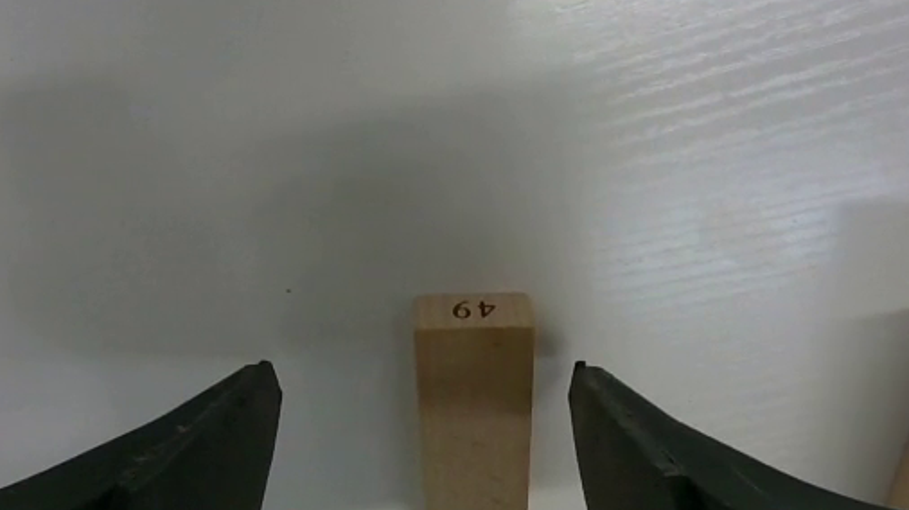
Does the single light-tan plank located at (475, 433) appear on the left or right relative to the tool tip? right
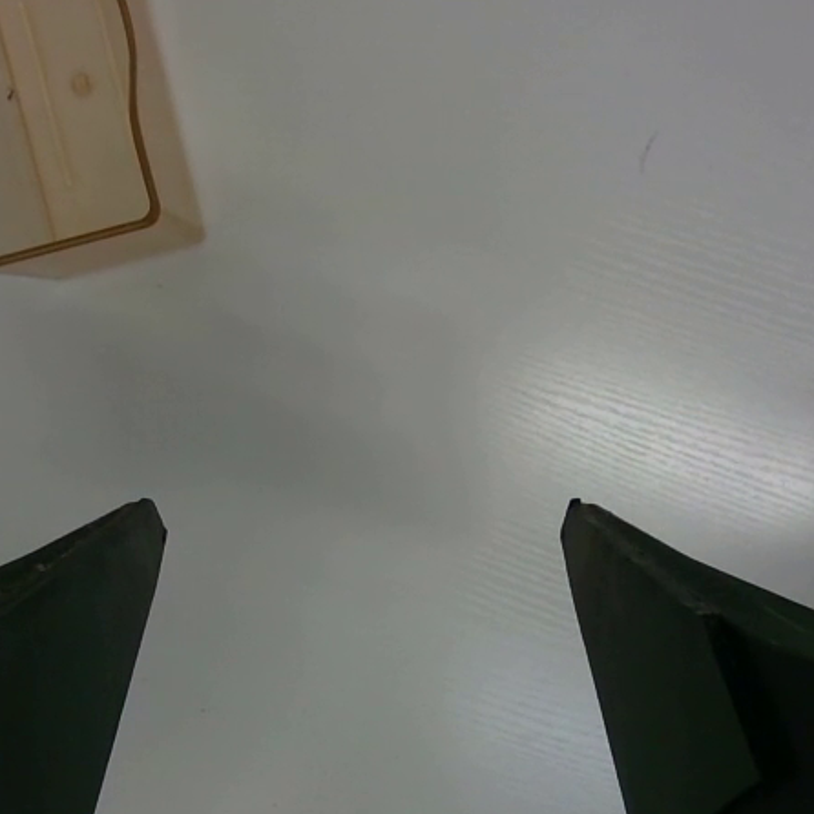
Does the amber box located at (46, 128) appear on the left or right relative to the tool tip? left
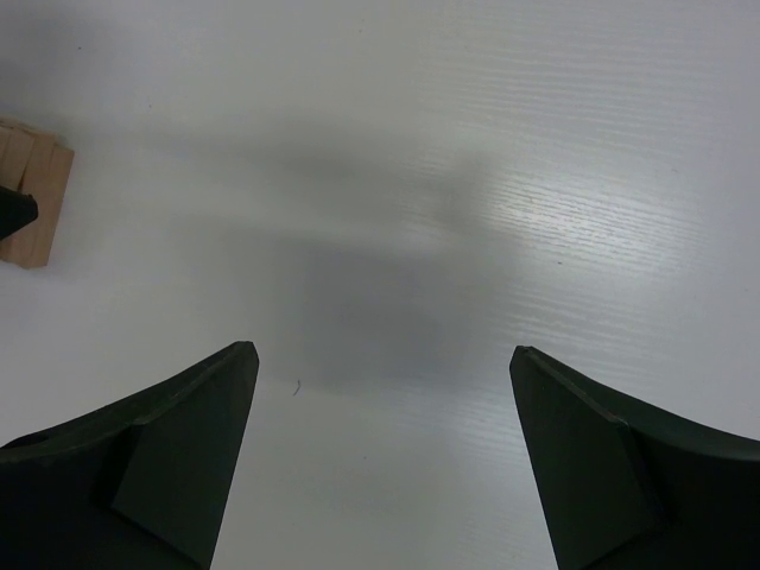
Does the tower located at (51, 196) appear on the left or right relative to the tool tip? left
